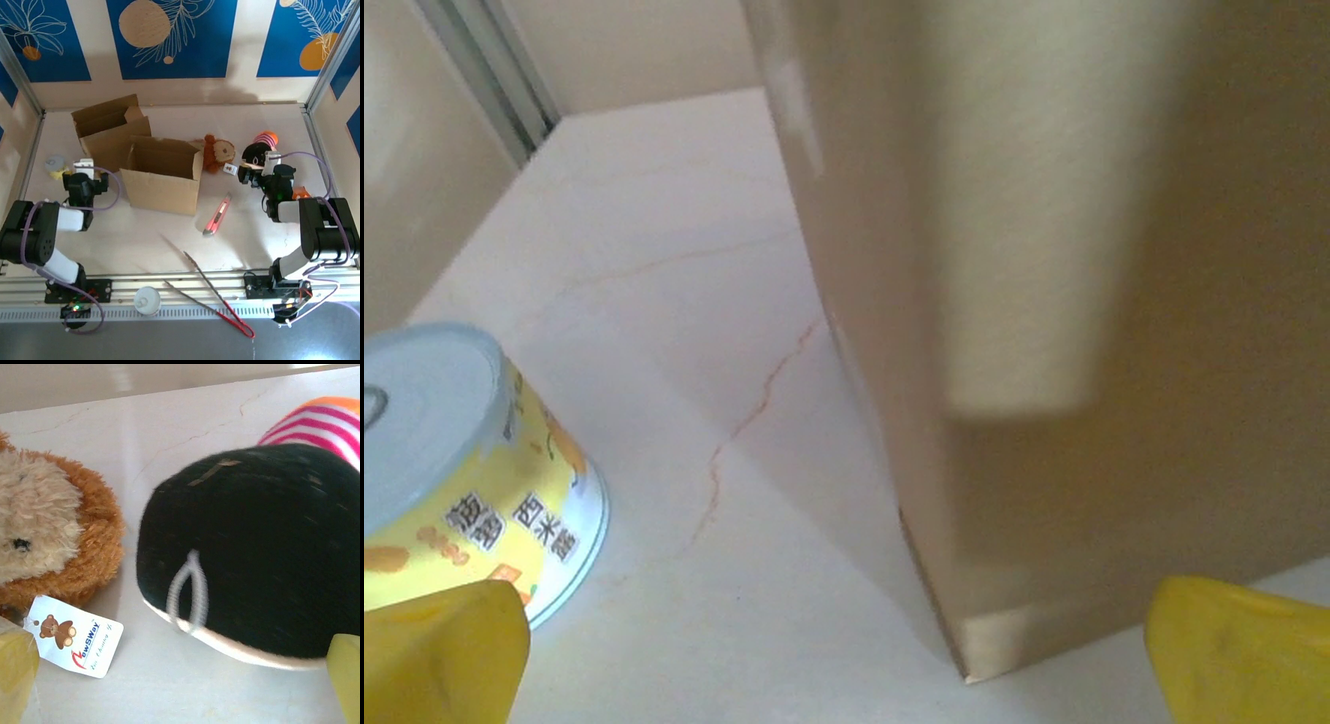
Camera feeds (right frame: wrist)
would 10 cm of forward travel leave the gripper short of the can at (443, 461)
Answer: no
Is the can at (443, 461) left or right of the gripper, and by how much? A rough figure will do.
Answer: That's 9 cm left.
